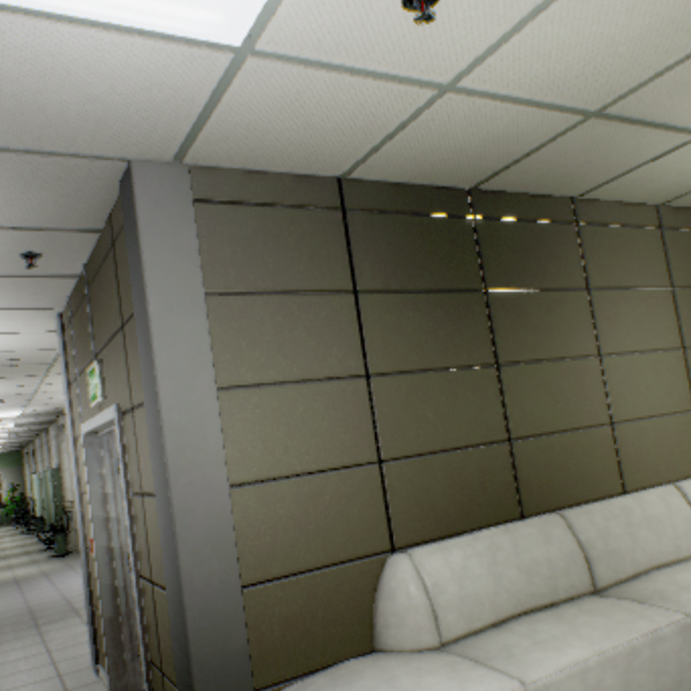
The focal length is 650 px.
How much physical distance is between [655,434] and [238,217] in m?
3.50

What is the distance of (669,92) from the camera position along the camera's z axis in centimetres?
347

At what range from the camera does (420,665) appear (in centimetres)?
304

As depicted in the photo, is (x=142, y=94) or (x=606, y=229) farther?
(x=606, y=229)

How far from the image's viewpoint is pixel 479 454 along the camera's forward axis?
4.05 metres

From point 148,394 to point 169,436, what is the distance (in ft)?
0.97

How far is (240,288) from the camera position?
3.46 metres

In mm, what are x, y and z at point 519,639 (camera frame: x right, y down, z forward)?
(887, 1509, 3255)

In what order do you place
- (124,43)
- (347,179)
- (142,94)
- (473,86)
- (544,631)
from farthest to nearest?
(347,179), (544,631), (473,86), (142,94), (124,43)

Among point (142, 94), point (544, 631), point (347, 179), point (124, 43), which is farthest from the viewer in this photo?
point (347, 179)

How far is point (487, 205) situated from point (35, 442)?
2267cm

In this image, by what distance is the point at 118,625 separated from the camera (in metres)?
4.96

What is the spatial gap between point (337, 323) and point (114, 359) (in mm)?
1482

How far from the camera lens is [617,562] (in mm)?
4098

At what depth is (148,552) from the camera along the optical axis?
3.60 meters

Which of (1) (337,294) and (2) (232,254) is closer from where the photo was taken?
(2) (232,254)

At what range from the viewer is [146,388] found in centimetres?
328

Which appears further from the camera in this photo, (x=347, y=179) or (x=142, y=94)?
(x=347, y=179)

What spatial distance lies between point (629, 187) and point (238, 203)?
118 inches

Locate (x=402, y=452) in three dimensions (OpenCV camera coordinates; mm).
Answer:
(327, 637, 3764)

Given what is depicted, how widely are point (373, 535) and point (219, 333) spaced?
1402mm

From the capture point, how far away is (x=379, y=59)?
109 inches

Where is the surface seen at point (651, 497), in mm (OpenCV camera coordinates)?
(2147, 1083, 4579)
